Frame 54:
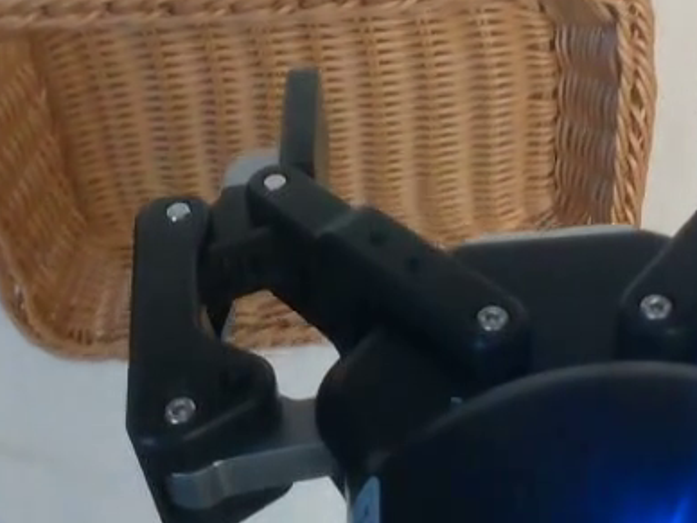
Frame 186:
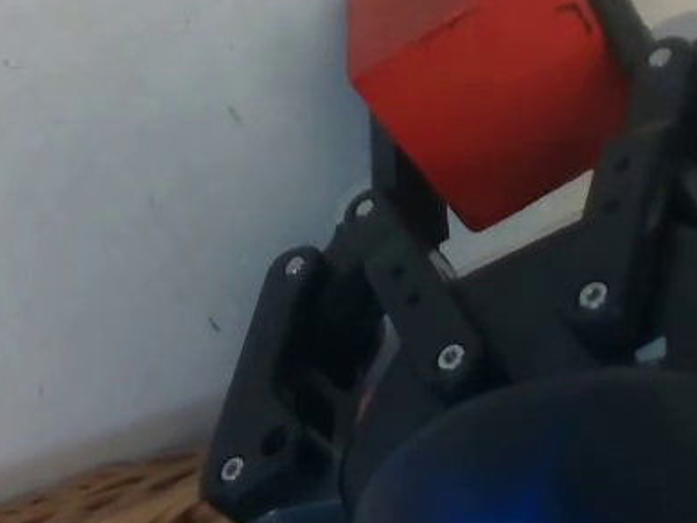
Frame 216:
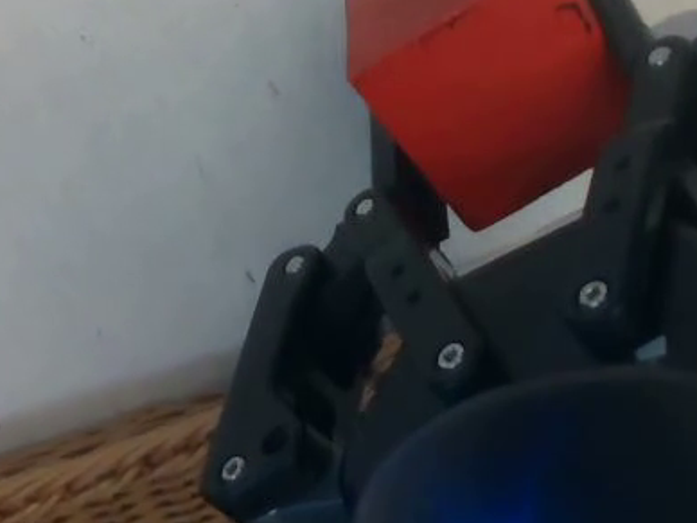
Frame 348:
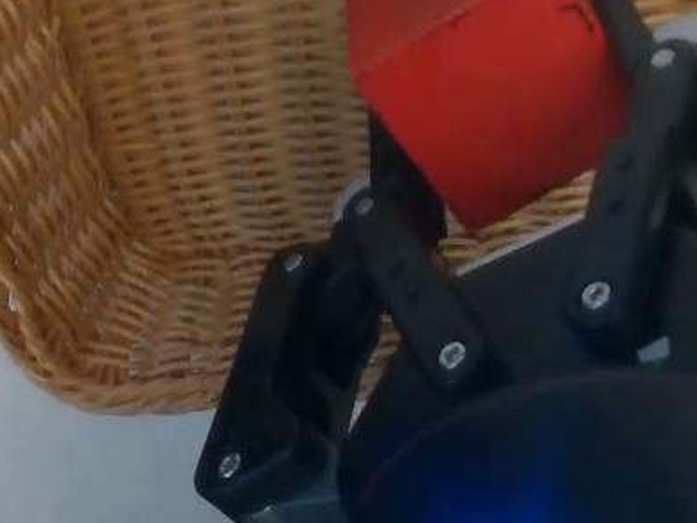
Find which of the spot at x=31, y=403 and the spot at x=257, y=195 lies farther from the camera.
spot at x=31, y=403

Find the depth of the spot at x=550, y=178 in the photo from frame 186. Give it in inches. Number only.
8.9

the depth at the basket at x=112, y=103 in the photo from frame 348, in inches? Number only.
14.7

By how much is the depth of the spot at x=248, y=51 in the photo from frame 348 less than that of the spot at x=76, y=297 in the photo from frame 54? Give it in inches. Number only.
7.6

